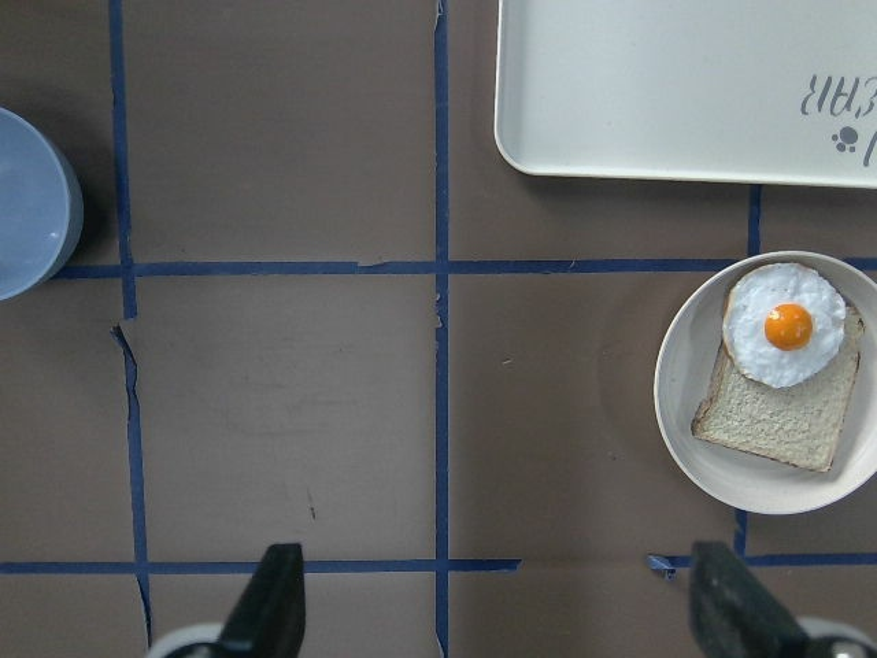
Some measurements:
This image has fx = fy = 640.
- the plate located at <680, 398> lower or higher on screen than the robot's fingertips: Higher.
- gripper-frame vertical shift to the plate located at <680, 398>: 31 millimetres down.
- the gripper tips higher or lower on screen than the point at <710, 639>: Higher.
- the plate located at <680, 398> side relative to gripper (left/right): Right.
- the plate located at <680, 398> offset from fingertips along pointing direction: 329 millimetres.
